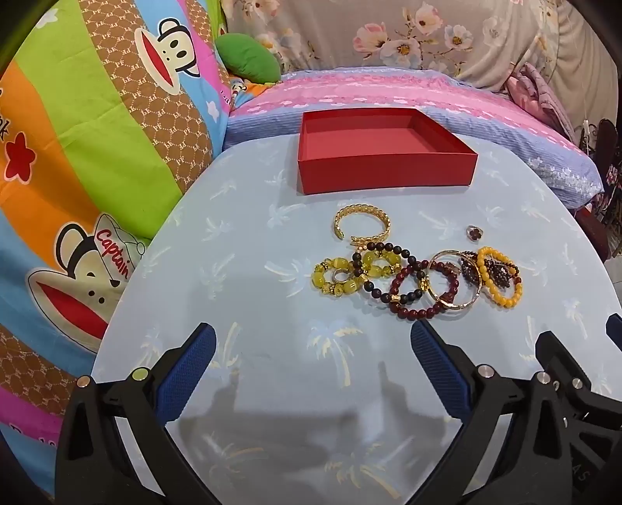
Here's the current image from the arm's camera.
Q1. Judging from the image, how far is the point at (210, 309) from the point at (359, 358)? (in cm) A rough figure will do. Digits only.
A1. 14

Q2. Which has the larger distance to the camera, the point at (219, 357) or the point at (164, 161)?
A2. point at (164, 161)

Q3. Calculate the distance from the point at (449, 429) to the point at (219, 357). (in cm) A rough figure will do. Digits only.
A3. 18

Q4. How big is the depth gap between the point at (296, 129) and the point at (210, 309)? (in cm) A rough figure will do. Digits only.
A4. 30

Q5. what depth is the point at (499, 218) at
(in cm) A rough figure will do. Digits only.
A5. 23

Q6. What depth would a depth sensor at the camera report for the point at (449, 429)? (in cm) A rough figure will do. Digits only.
A6. 11

